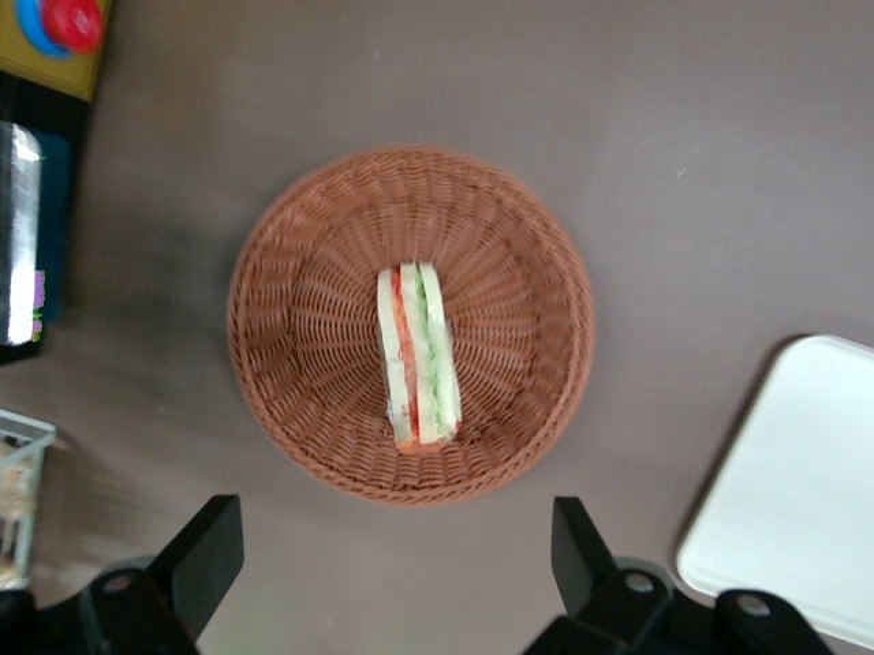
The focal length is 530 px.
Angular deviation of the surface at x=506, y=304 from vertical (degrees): 79 deg
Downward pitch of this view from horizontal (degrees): 77 deg
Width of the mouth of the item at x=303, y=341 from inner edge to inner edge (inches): 10.8 inches
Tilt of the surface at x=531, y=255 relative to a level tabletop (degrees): 64 deg
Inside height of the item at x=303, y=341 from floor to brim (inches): 1.7 inches
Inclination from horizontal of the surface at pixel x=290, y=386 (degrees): 55 deg
